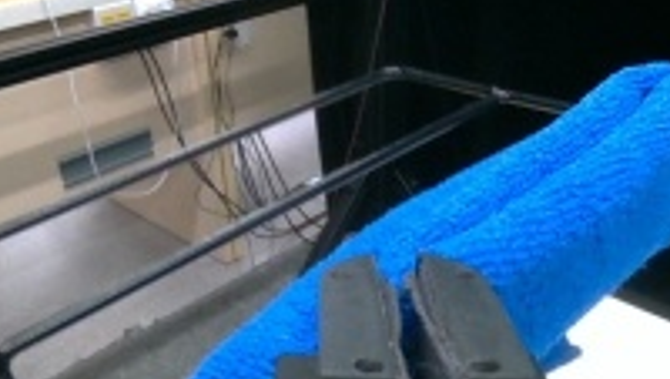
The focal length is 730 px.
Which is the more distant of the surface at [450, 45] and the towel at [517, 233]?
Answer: The surface at [450, 45]
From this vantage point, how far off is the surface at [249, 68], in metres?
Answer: 1.683 metres
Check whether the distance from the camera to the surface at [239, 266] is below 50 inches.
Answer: No
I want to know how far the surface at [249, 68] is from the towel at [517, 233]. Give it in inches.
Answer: 61.9 inches
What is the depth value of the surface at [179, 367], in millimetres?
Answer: 1474 millimetres
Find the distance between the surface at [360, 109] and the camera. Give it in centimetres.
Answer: 148.5 centimetres
